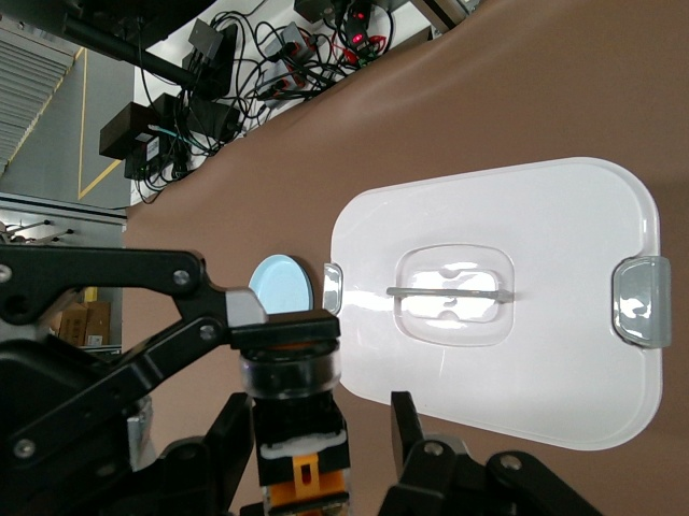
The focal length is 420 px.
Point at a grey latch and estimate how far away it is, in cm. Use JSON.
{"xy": [642, 319], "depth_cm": 29.8}
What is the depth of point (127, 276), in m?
0.145
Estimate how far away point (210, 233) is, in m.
0.975
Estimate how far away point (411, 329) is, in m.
0.425
